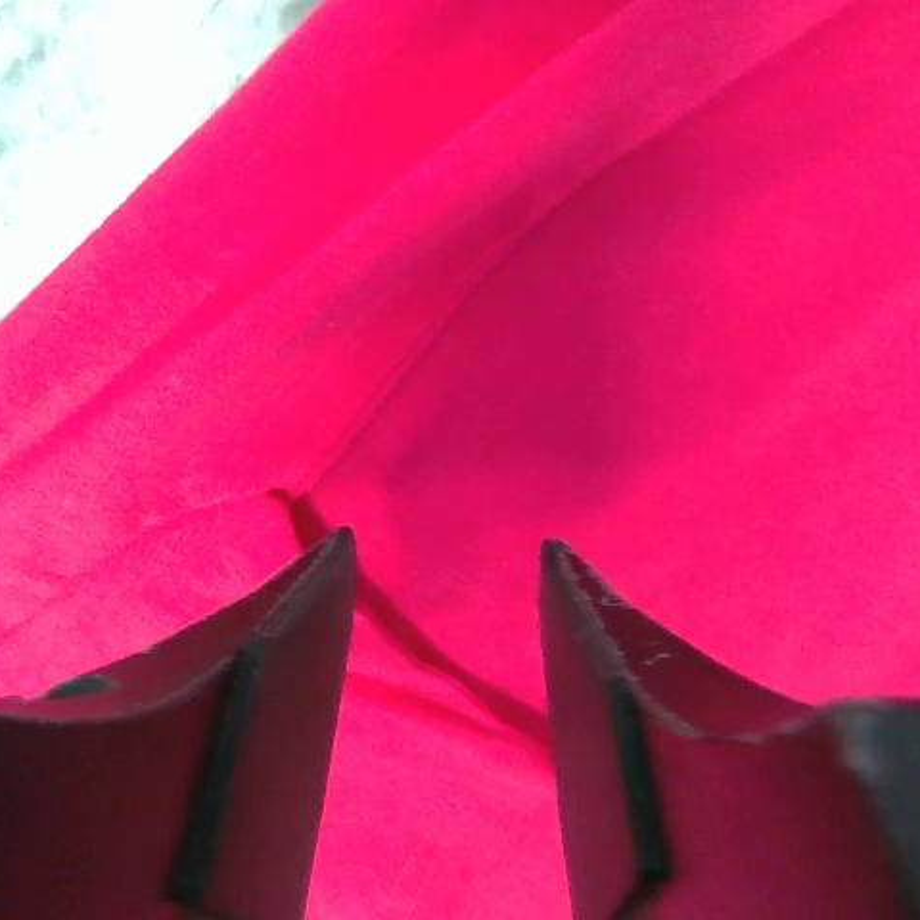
In the gripper's forward direction, the gap from the tips to the red fabric located at x=698, y=288 measures 0.05 metres.
Lining my fingers up with the red fabric located at x=698, y=288 takes a sideways move of 0.05 metres right.
